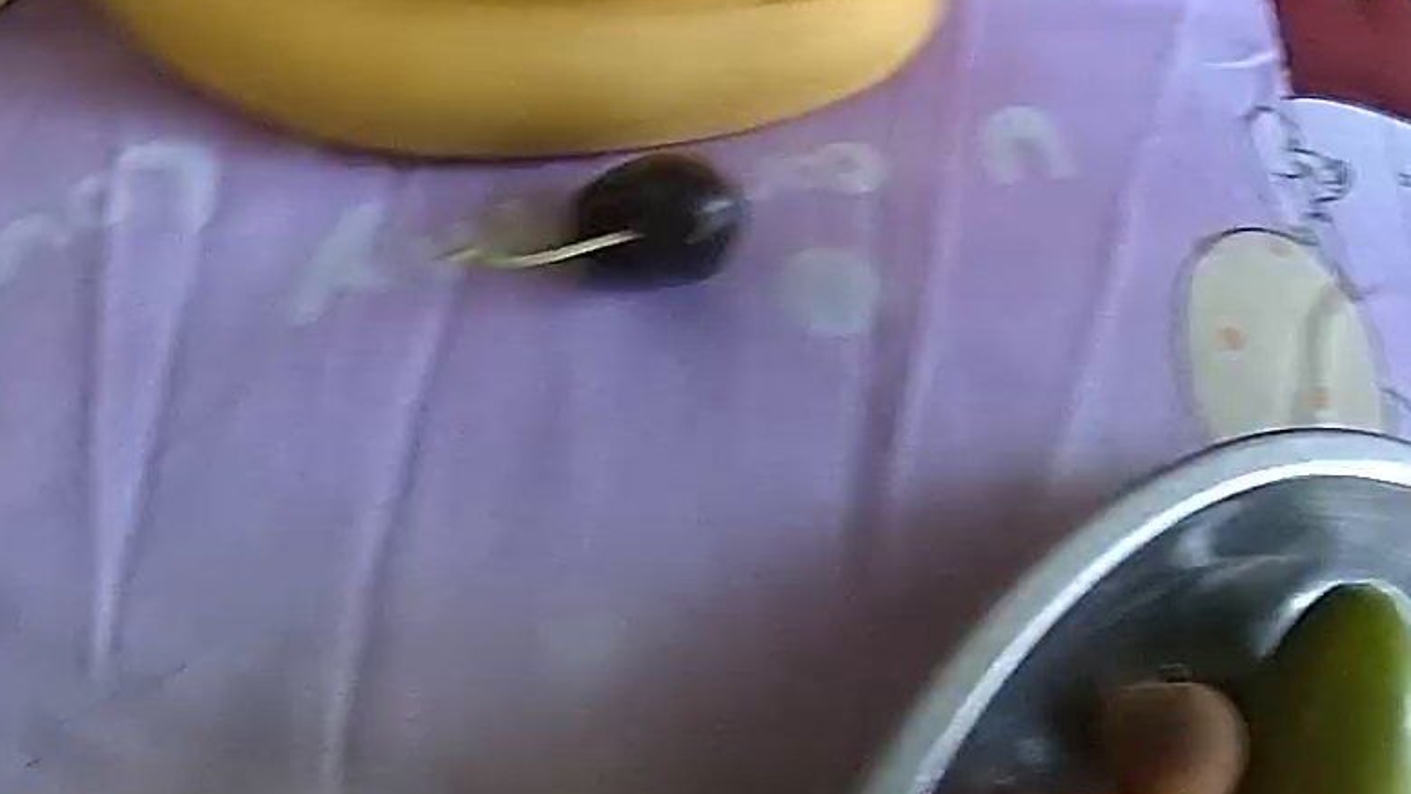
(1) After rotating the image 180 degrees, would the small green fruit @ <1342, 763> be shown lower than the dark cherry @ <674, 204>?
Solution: no
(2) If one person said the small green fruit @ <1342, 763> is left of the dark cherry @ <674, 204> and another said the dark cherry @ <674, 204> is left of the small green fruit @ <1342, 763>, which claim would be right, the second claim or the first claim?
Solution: the second claim
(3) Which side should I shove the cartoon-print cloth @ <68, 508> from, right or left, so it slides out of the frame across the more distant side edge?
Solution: left
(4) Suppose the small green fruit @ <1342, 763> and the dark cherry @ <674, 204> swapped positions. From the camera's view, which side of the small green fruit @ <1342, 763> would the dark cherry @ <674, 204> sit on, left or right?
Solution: right
